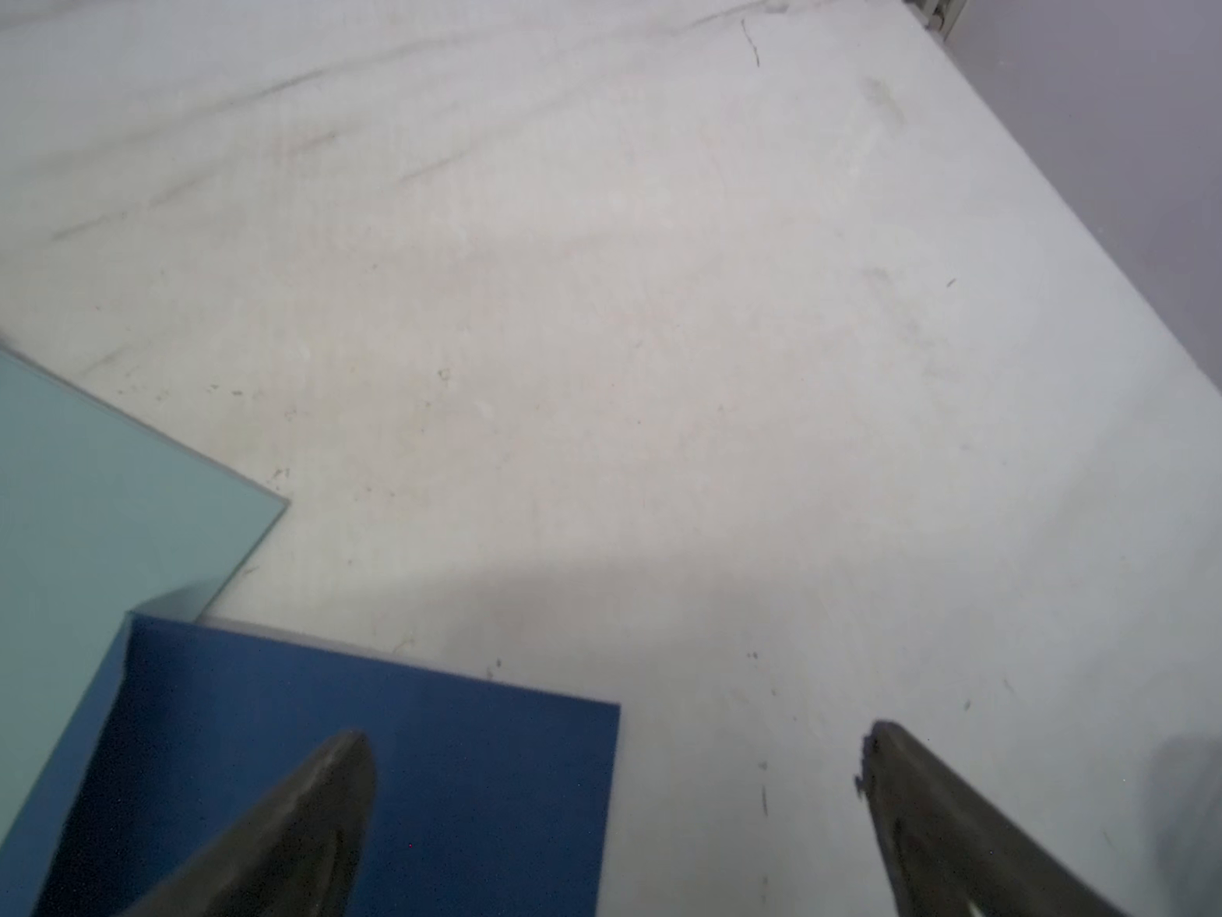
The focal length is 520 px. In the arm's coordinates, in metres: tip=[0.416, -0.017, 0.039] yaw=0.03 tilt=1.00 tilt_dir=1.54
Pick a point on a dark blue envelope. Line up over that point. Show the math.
Dark blue envelope: pixel (478, 769)
Where the gripper would land: (604, 761)
Error right in the picture ≈ -0.026 m
Error up in the picture ≈ -0.002 m
Picture right, in the arm's axes = (cos(yaw), sin(yaw)) = (cos(0.03), sin(0.03)) = (1.000, 0.030)
Picture up, in the arm's axes = (-sin(yaw), cos(yaw)) = (-0.030, 1.000)
Move = error right × picture right + error up × picture up = -0.026 × (1.000, 0.030) + (-0.002) × (-0.030, 1.000) = (-0.026, -0.003) m
Goal = tip + move = (0.416, -0.017) + (-0.026, -0.003) = (0.390, -0.020) m
Distance to move = √((-0.026)² + (-0.003)²) = 0.026 m
Lined up already (within 0.02 m)? 0.026 ≥ 0.02, so no
